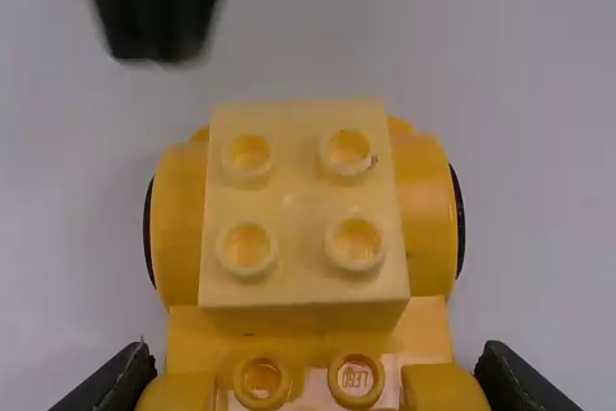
Prompt: Which way to the wheels at (459, 219) from the tool tip, left or right?
[A] left
[B] right
Response: [B] right

Prompt: whats the distance to the pale yellow block at (304, 199) from the gripper fingers
[A] 17 mm
[B] 36 mm
Response: [B] 36 mm

Prompt: Camera frame question: should the TCP go up or down to point at the wheels at (459, 219)?
[A] down
[B] up
Response: [B] up

